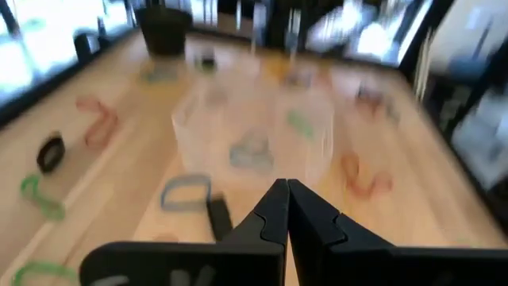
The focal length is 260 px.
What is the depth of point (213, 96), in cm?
48.7
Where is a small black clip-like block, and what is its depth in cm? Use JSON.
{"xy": [51, 151], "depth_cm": 32.4}
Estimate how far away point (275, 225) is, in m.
0.066
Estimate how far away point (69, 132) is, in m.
0.368
